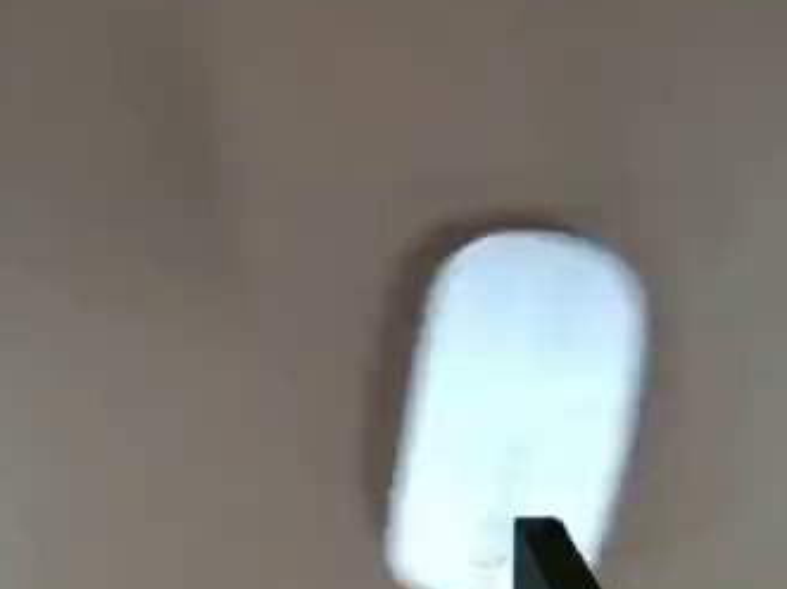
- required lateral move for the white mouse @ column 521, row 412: right
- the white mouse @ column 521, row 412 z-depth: 0.256m
